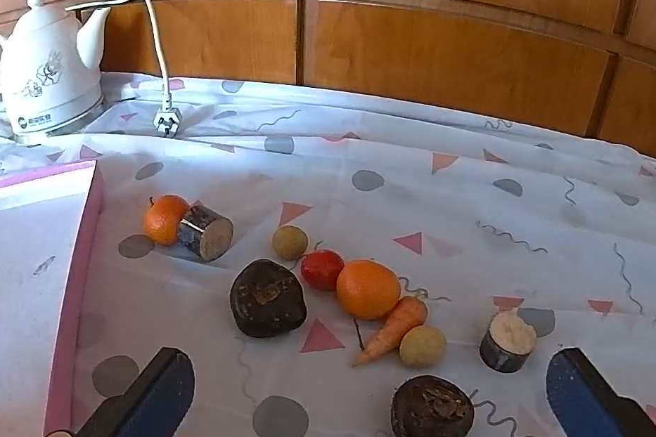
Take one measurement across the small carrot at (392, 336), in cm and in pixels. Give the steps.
True span: about 5.0 cm
Opposite edges: (373, 361), (421, 300)
Apparent span = sqrt((421 - 373)^2 + (361 - 300)^2) = 78 px
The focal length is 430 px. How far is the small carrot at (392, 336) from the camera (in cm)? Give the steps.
Depth = focal length * true span / apparent span = 430 * 5.0 / 78 = 27.6 cm
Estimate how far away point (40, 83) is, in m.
0.40
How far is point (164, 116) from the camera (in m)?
0.45
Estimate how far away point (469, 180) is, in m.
0.41
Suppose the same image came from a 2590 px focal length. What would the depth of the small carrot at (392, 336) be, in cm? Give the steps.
Depth = focal length * true span / apparent span = 2590 * 5.0 / 78 = 166.0 cm
